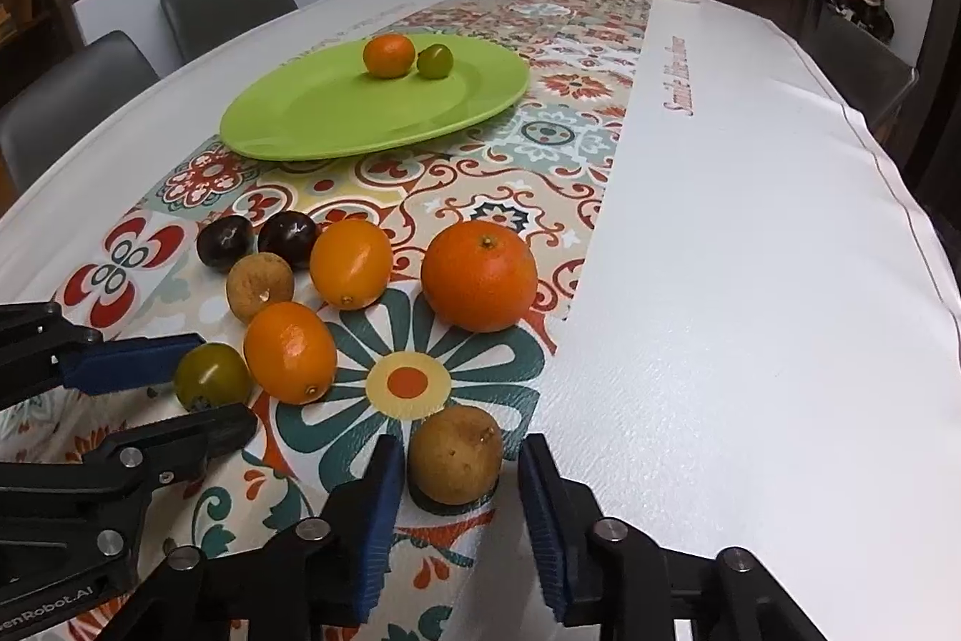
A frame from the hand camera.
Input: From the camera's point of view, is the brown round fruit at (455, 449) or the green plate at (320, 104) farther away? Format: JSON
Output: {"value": "green plate"}
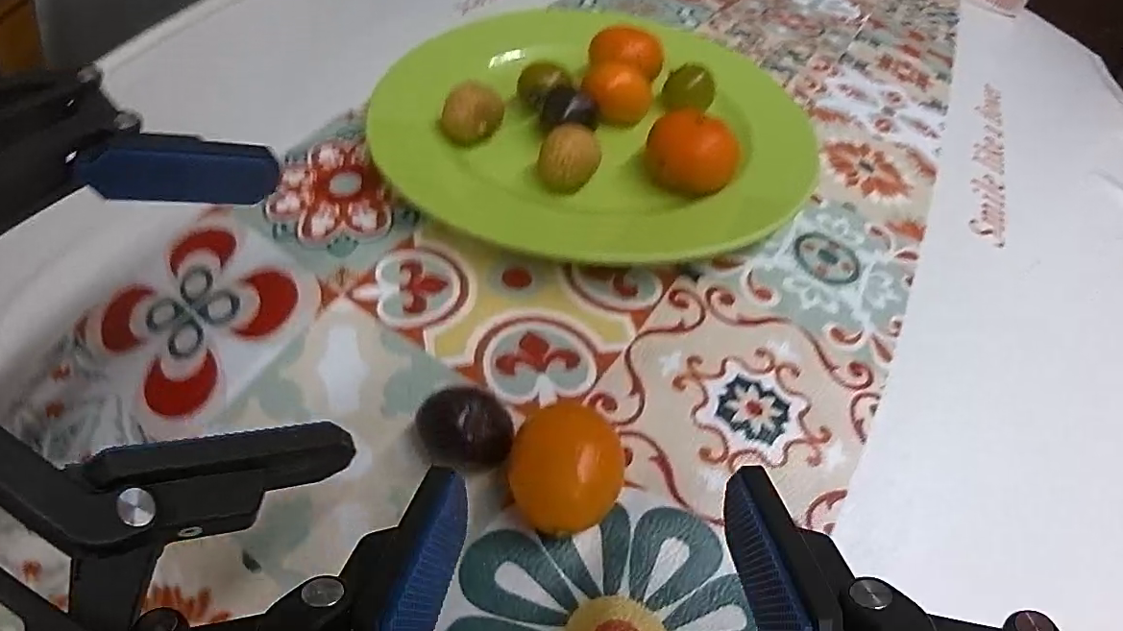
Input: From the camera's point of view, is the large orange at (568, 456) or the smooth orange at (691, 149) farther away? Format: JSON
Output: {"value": "smooth orange"}
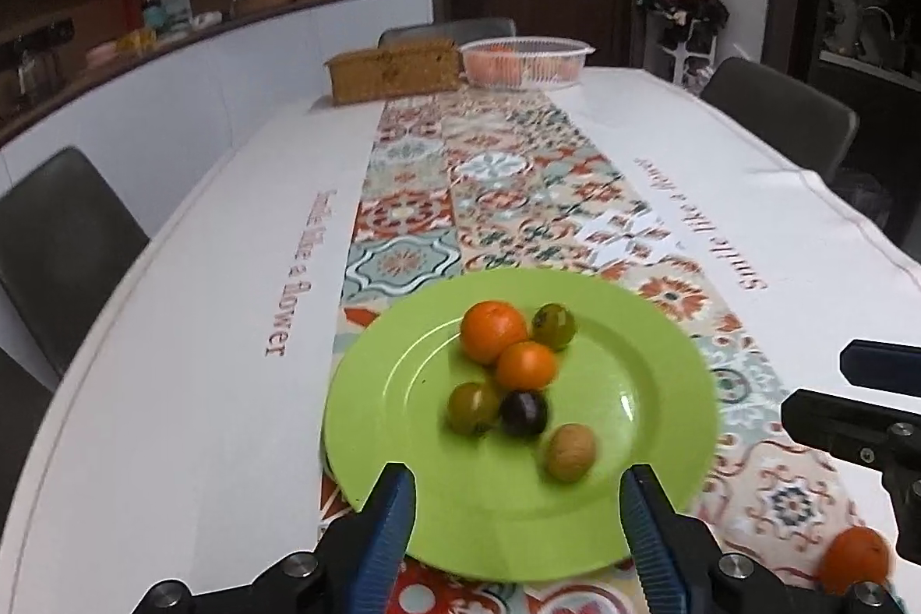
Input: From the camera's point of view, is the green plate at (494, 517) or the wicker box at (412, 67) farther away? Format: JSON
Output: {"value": "wicker box"}
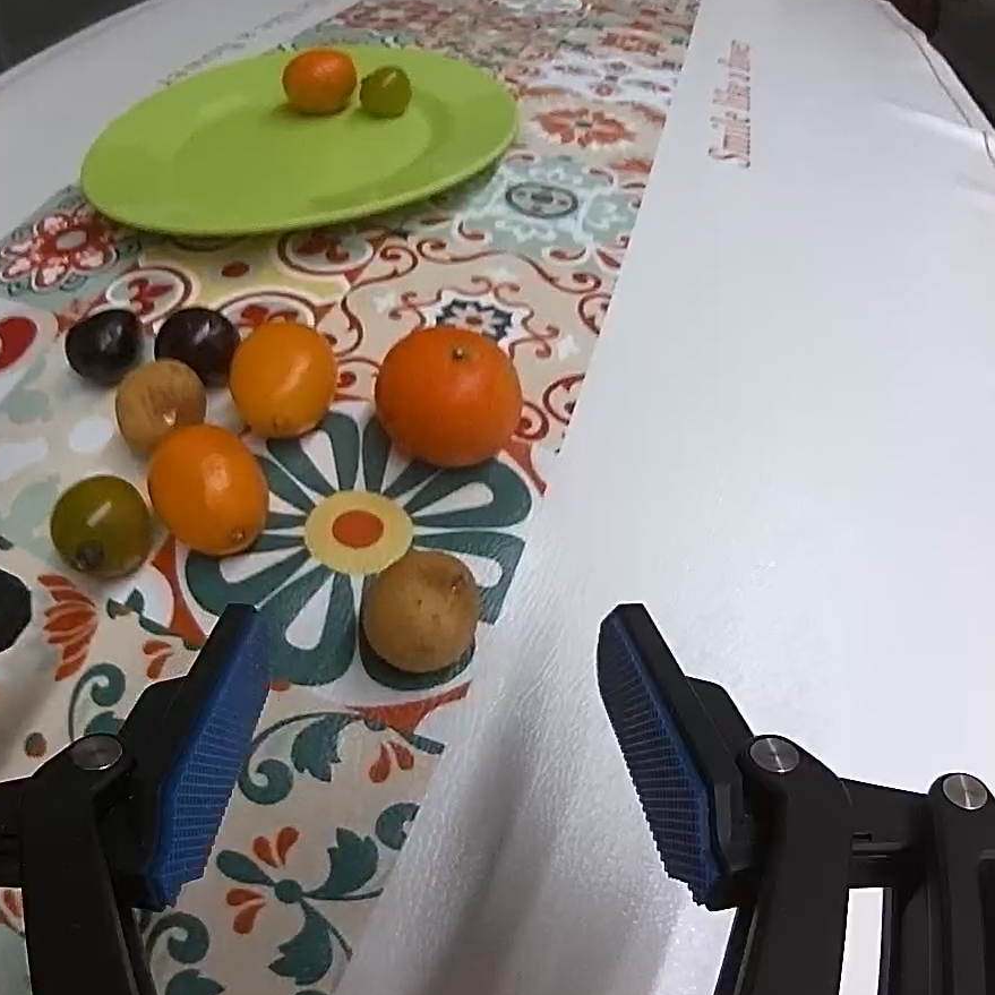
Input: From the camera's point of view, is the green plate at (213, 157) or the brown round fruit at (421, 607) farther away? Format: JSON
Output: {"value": "green plate"}
